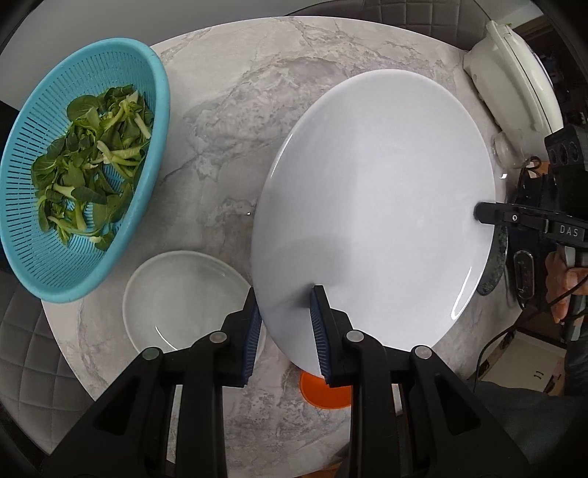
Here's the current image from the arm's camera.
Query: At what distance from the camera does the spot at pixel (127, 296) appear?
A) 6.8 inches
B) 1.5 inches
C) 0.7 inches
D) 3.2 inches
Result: A)
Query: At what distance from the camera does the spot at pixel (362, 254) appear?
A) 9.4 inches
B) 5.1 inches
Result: B)
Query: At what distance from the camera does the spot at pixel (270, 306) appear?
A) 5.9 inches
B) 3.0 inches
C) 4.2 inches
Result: C)
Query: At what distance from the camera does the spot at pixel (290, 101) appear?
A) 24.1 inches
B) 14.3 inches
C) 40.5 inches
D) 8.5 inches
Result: D)
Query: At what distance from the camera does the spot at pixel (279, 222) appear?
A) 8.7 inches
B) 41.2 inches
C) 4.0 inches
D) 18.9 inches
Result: C)
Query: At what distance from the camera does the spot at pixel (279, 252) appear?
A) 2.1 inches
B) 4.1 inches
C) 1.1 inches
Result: B)
